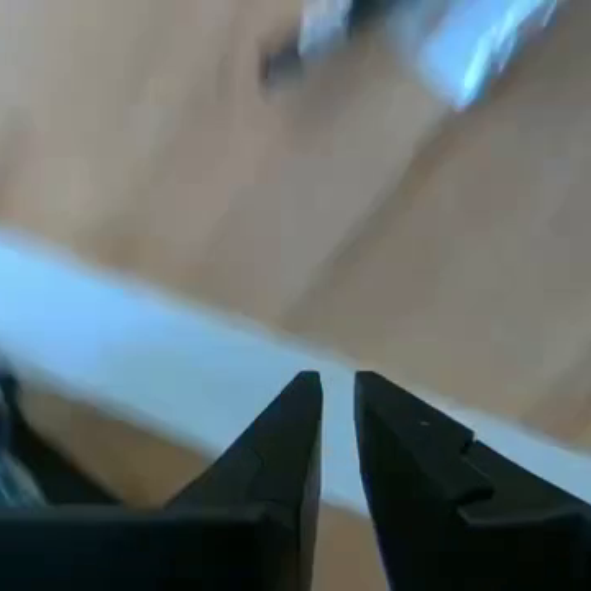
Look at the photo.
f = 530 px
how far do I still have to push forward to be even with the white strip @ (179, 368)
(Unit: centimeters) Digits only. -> 9.8
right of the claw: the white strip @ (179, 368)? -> no
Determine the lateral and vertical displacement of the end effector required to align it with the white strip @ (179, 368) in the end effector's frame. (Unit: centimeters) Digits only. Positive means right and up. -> [-5.3, -4.4]
